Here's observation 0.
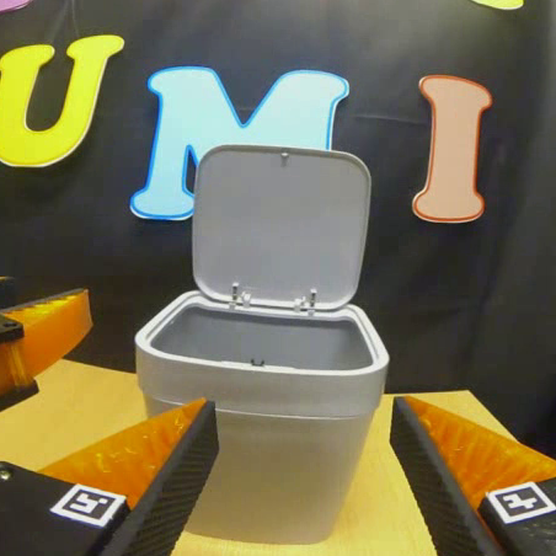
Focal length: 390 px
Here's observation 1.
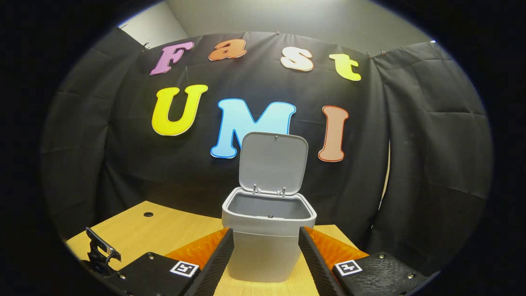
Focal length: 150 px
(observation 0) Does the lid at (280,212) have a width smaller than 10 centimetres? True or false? False
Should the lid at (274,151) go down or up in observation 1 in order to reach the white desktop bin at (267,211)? Down
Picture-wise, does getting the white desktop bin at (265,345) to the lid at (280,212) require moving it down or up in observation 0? Up
